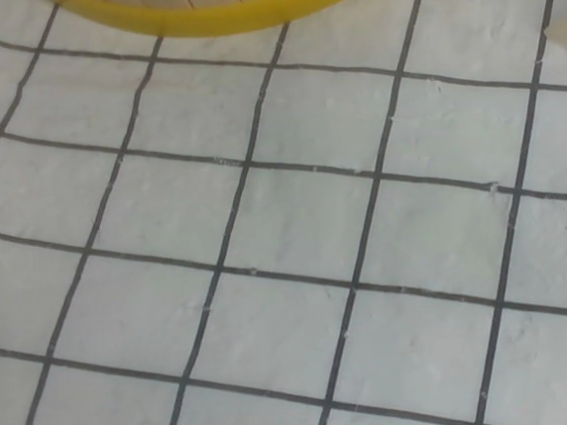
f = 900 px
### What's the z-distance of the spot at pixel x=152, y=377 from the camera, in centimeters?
About 30.5 cm.

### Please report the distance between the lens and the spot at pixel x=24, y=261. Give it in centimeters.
About 34.0 cm.

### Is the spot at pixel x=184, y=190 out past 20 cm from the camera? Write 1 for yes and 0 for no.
1

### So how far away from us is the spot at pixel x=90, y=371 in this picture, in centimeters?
About 31.3 cm.

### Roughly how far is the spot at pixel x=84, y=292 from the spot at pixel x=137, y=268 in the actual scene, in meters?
About 0.020 m.

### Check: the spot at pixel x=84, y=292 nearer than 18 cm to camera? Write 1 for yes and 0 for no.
0

